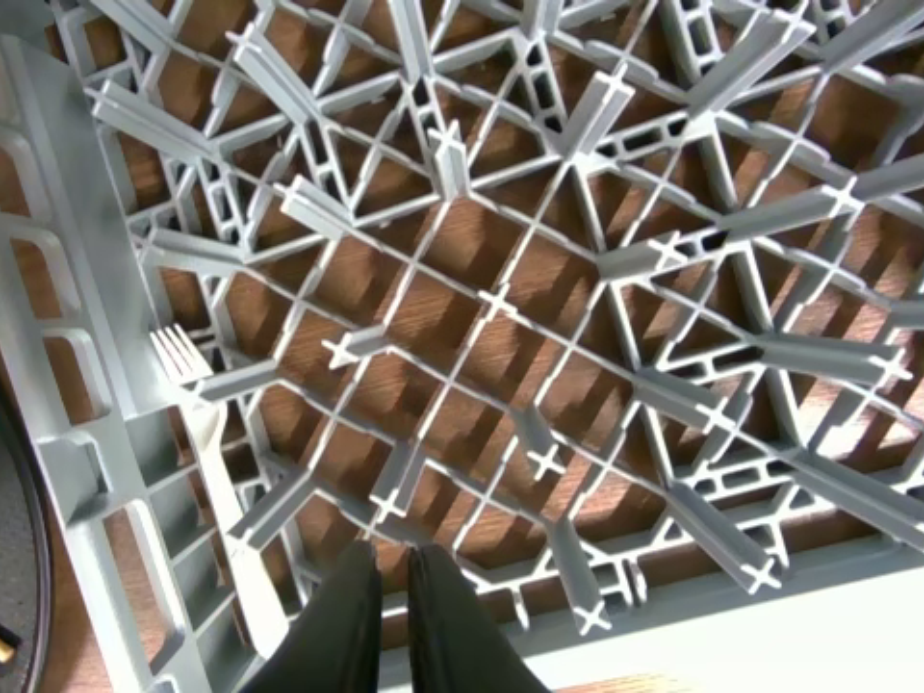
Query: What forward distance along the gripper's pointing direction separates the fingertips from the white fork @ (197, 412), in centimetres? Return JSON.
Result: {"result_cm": 16.3}
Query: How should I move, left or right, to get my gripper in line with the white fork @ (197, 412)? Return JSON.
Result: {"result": "left"}
